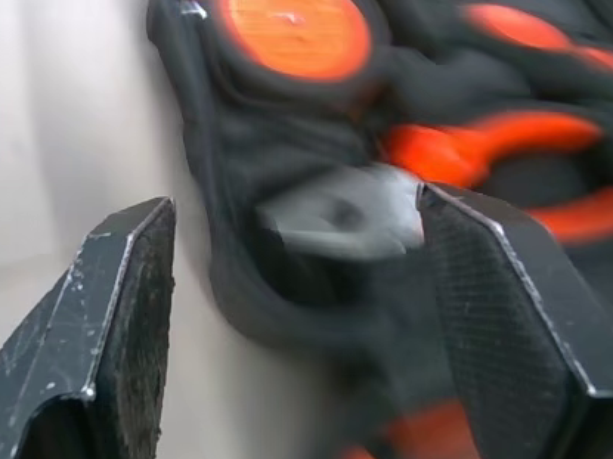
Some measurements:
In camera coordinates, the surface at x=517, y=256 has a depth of 7.3 centimetres.
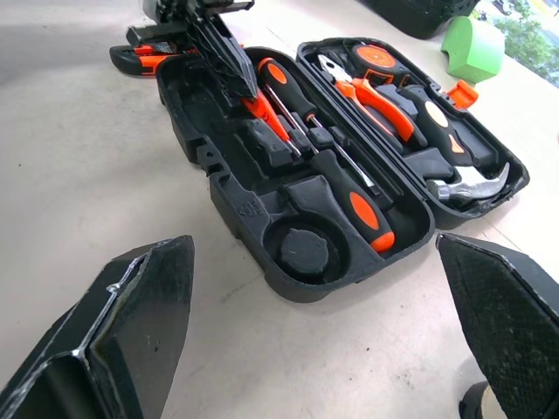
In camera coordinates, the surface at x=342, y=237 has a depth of 23.1 centimetres.
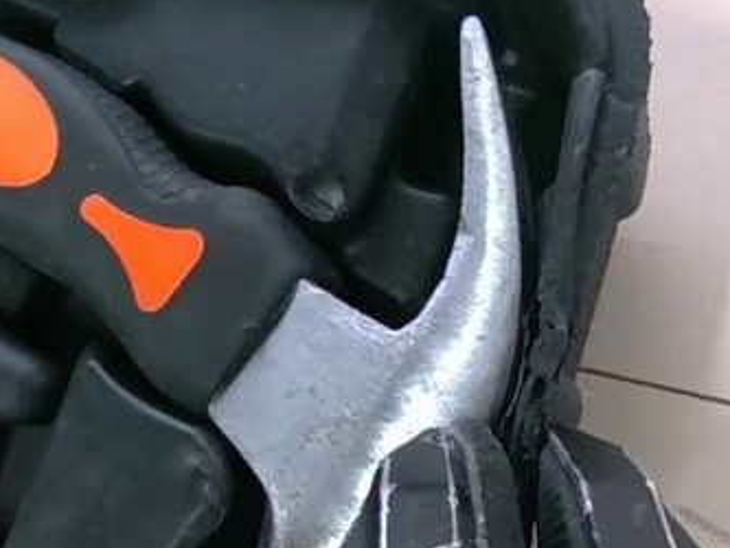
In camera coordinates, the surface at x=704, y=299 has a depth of 12.7 centimetres.
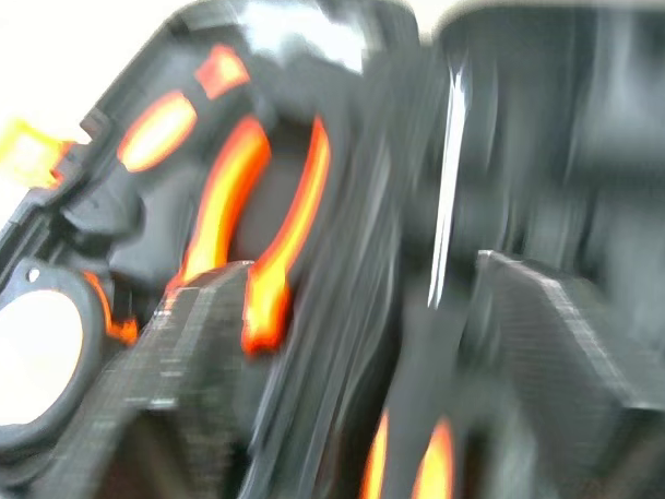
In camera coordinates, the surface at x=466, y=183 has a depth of 15.7 centimetres.
